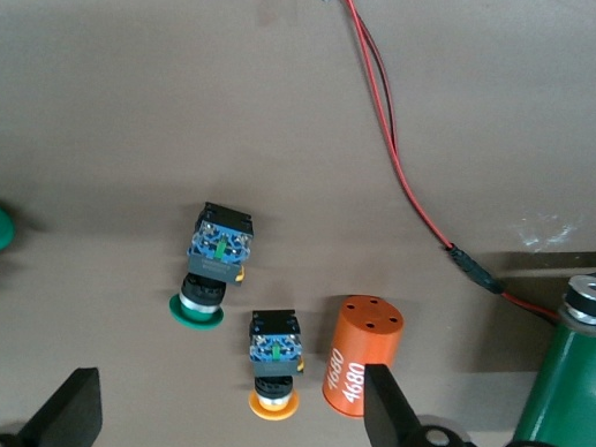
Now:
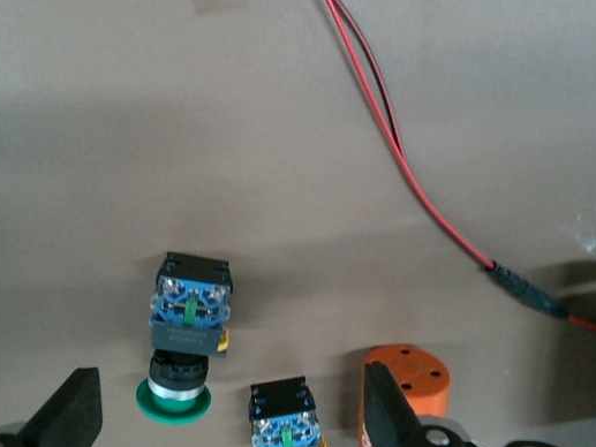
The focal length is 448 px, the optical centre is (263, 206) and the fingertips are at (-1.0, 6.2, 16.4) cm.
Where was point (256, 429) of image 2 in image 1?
[254, 341]
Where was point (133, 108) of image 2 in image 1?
[196, 90]
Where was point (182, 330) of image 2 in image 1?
[212, 261]
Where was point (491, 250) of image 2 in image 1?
[452, 235]
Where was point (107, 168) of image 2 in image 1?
[170, 132]
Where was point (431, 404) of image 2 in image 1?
[386, 341]
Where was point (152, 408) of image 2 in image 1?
[180, 314]
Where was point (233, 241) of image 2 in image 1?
[256, 200]
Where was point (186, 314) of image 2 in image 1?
[217, 251]
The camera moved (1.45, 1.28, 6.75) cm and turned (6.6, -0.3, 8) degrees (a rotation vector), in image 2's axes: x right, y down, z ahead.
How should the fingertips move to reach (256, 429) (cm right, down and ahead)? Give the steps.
Same point in image 1: (254, 341)
Lens distortion: small
With the camera's turn undone = (254, 341) rotated by (-6.6, 0.3, -8) degrees = (279, 399)
Parallax in y = 399 − 429 = -30 px
Pixels from centre = 399 − 206 = 193 px
Depth = (focal length × move down − pixels from centre × move ahead) / parallax = (448 × 1.28 − 193 × 6.75) / (-30) = (573.44 − 1302.75) / (-30) = -729.31 / (-30) = 24.3 cm
Right of the camera = (x − centre x) × depth / focal length = (256 − 263) × 24.3 / 448 = -0.4 cm
Down from the camera = (y − centre y) × depth / focal length = (429 − 206) × 24.3 / 448 = 12.1 cm
Offset = (right, down, depth) − fingertips = (-0.4, 12.1, 24.3) − (-1.0, 6.2, 16.4) = (0.6, 5.9, 7.9) cm
Between the fingers? no
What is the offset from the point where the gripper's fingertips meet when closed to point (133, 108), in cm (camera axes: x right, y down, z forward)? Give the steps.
Same point in image 1: (196, 90)
Lens distortion: small
With the camera's turn undone = (196, 90) rotated by (-6.6, 0.3, -8) degrees = (188, 154)
Parallax in x = 188 − 133 = 55 px
Pixels from centre = 188 − 263 = -75 px
Depth = (focal length × move right − pixels from centre × move ahead) / parallax = (448 × 1.45 − (-75) × 6.75) / 55 = (649.6 − (-506.25)) / 55 = 1155.85 / 55 = 21.0 cm
Right of the camera = (x − centre x) × depth / focal length = (133 − 263) × 21.0 / 448 = -6.1 cm
Down from the camera = (y − centre y) × depth / focal length = (108 − 206) × 21.0 / 448 = -4.6 cm
Offset = (right, down, depth) − fingertips = (-6.1, -4.6, 21.0) − (-1.0, 6.2, 16.4) = (-5.1, -10.8, 4.6) cm
Between the fingers? no
